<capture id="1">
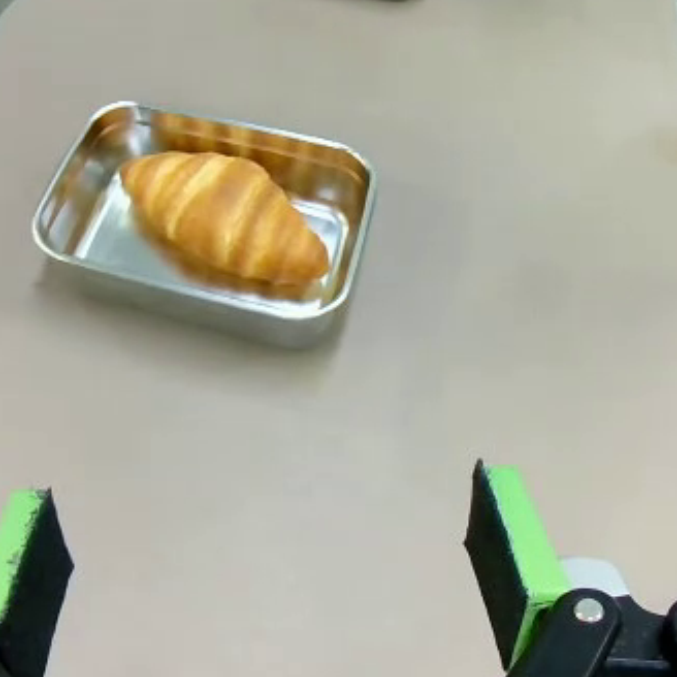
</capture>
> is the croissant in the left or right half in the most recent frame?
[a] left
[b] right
[a] left
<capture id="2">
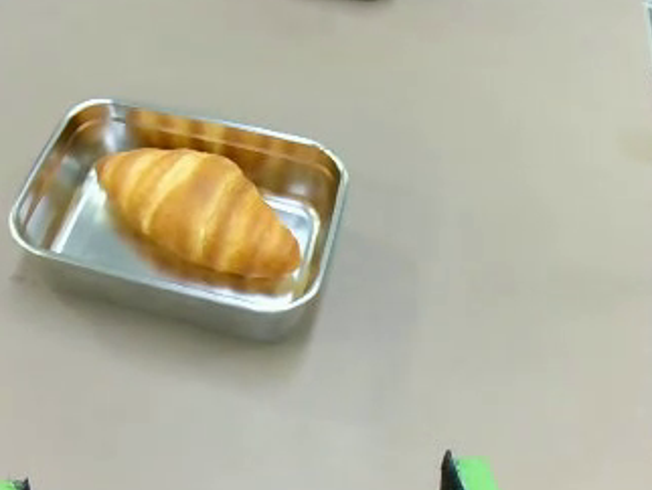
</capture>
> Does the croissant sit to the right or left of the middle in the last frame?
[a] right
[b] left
[b] left
